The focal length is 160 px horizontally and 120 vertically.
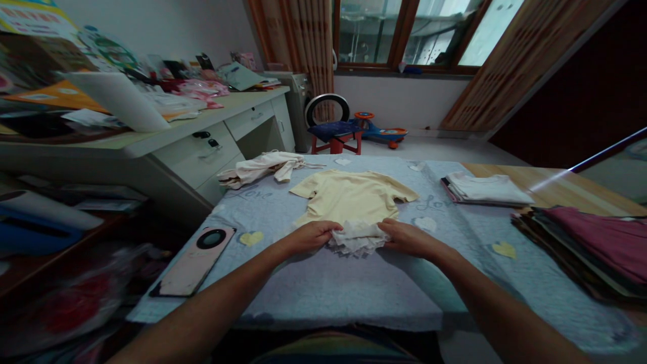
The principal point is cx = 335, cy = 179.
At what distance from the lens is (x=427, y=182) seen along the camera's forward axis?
0.604 metres

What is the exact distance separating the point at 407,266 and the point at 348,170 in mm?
441

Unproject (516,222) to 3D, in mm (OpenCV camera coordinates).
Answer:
(486, 153, 423)

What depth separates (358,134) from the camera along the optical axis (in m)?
1.318

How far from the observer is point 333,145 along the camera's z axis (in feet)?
3.768

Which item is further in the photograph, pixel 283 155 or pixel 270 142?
pixel 270 142

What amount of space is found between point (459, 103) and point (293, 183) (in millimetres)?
2357

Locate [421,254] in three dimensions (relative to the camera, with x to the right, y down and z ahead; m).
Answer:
(0.150, 0.177, 0.278)

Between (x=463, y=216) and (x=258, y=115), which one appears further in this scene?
(x=258, y=115)

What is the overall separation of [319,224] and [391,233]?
0.492 ft

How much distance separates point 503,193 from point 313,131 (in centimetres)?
112.3

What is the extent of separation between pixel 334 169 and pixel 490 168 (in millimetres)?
673

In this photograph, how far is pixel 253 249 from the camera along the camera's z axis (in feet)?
1.199

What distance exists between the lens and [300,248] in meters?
0.296

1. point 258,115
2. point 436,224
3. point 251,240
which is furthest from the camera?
point 258,115

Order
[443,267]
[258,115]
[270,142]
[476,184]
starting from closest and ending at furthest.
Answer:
[443,267] < [476,184] < [258,115] < [270,142]

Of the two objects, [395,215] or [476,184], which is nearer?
[395,215]

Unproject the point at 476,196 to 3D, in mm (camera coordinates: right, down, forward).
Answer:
(396, 64, 446)

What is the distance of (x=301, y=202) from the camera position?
49.0cm

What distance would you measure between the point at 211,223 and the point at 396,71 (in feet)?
7.547

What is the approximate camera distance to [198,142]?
48.3cm

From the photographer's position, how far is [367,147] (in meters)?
1.884

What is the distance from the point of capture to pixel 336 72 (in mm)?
1727
